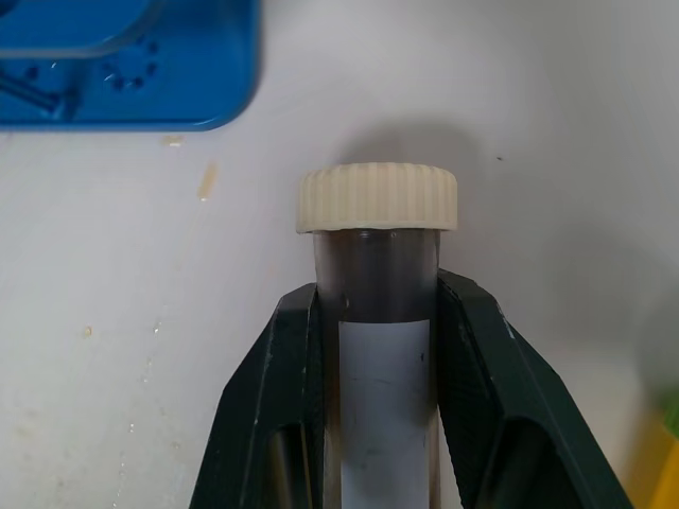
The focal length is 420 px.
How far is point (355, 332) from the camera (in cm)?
8.0
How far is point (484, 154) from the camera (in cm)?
10.3
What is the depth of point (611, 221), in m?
0.101
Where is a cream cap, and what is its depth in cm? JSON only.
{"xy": [377, 203], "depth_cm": 7.6}
